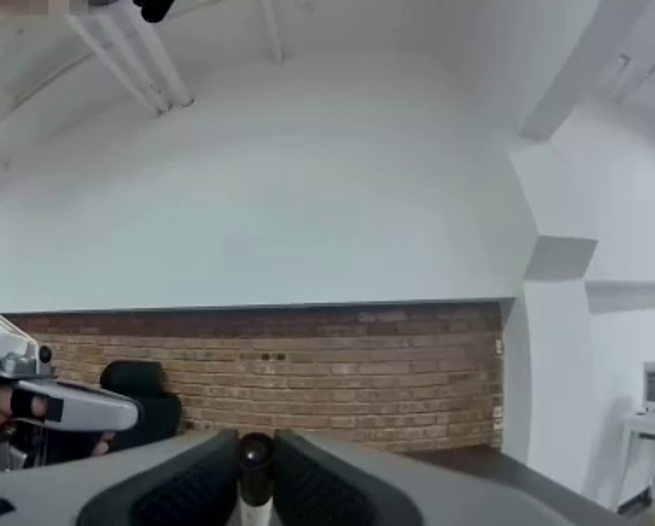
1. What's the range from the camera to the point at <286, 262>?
113.6 centimetres
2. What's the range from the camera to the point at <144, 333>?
114.5 centimetres
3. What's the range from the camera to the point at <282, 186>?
126.6 centimetres
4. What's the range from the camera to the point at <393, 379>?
111.1 centimetres
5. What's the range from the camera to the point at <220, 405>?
103.9 centimetres
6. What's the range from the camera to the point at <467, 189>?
126.6 centimetres
